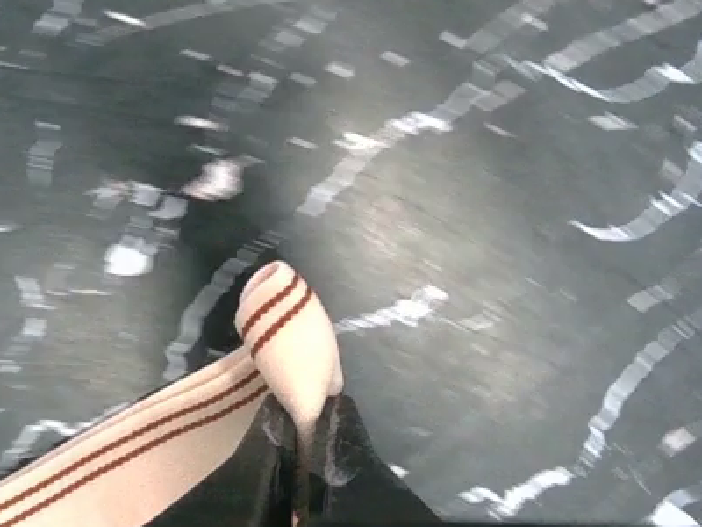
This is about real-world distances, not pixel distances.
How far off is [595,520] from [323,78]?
111mm

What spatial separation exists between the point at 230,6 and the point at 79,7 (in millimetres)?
26

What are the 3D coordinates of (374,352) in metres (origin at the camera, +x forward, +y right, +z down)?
(0.152, 0.005, 0.018)

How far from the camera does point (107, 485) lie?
0.489 ft

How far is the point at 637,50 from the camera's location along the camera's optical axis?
0.15 meters

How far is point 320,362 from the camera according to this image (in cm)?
13.8

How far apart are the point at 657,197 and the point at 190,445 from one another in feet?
0.35

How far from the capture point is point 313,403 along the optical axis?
0.14 m

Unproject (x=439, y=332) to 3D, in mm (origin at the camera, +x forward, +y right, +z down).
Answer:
(153, 18, 14)

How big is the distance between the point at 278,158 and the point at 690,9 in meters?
0.08

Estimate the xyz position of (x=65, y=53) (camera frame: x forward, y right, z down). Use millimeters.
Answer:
(136, -50, -37)

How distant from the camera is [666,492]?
0.544ft

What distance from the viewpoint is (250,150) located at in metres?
0.14

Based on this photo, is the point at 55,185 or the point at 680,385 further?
the point at 680,385

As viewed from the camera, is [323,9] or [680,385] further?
[680,385]

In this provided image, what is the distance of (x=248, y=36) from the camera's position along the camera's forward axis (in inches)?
5.51

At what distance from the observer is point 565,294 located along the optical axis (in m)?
0.15

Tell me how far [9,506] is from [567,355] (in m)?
0.12

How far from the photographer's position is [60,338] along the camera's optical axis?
0.14m

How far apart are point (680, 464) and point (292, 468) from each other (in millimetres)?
103

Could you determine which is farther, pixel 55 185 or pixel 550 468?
pixel 550 468
